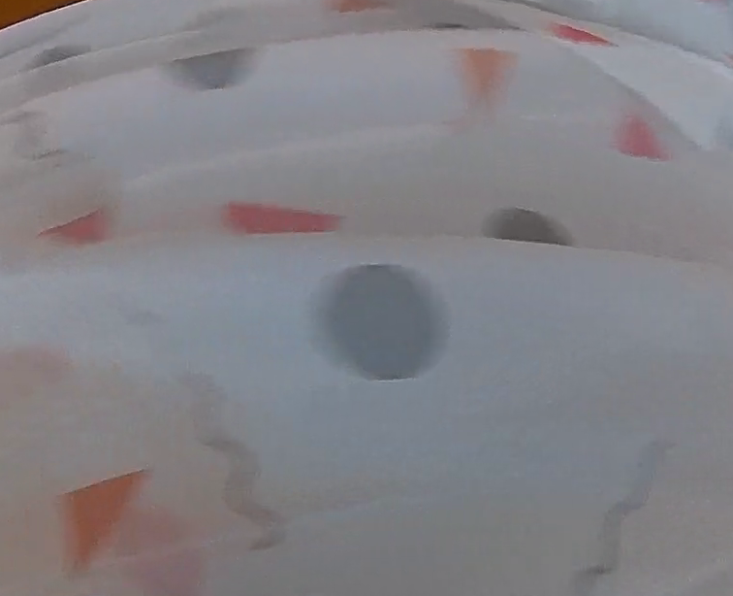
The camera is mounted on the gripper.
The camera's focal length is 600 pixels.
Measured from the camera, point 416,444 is 15.6 centimetres away.
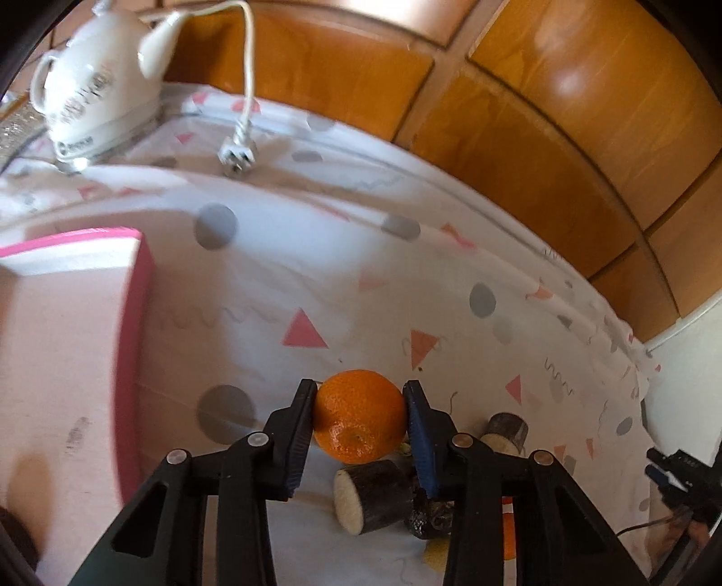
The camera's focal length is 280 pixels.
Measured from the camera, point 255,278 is 16.3 centimetres away.
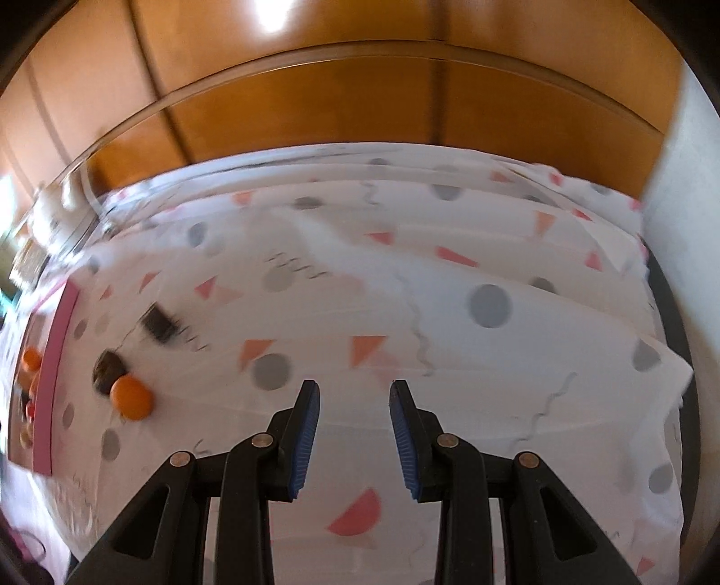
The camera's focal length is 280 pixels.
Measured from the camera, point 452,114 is 25.8 centimetres away.
